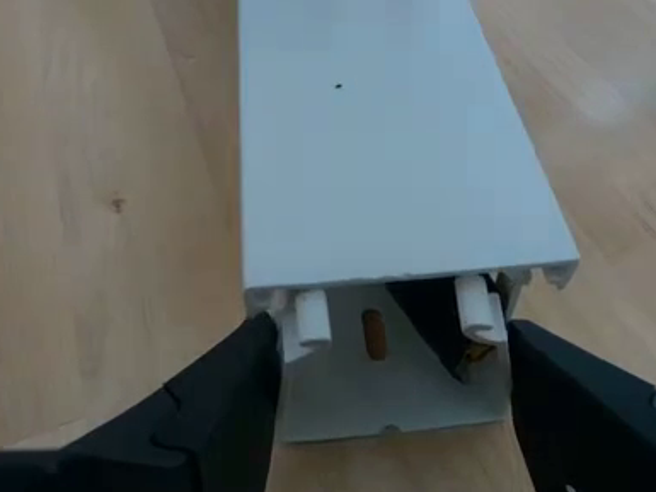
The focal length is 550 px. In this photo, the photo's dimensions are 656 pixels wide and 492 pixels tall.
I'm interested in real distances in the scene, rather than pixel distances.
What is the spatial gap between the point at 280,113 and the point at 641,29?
15.4 cm

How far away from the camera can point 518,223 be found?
0.320 ft

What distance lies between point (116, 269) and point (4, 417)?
1.71 inches

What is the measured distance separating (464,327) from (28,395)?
103mm

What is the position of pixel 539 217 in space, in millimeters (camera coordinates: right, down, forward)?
(38, -5, 98)

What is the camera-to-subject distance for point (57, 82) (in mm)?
193

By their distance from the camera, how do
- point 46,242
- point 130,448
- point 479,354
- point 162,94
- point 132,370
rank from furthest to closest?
point 162,94 > point 46,242 > point 132,370 > point 479,354 > point 130,448

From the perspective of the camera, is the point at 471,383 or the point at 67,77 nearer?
the point at 471,383

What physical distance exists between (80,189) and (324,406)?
0.100 metres

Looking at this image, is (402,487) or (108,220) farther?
(108,220)

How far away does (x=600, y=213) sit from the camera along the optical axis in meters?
0.151

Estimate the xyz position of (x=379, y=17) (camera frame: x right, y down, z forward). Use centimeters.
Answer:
(1.2, -5.5, 13.4)

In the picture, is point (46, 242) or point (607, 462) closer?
point (607, 462)

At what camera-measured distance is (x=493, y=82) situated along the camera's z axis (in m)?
0.120

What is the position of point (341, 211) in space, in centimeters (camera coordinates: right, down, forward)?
(0.2, -0.6, 10.1)

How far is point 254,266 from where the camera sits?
94mm

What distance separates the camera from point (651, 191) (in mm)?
154

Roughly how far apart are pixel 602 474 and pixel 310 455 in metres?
0.065

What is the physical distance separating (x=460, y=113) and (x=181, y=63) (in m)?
0.119

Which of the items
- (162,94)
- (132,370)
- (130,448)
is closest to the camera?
(130,448)

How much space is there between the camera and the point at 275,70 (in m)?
0.124

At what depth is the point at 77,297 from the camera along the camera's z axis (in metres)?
0.144

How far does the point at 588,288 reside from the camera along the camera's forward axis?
0.454 feet
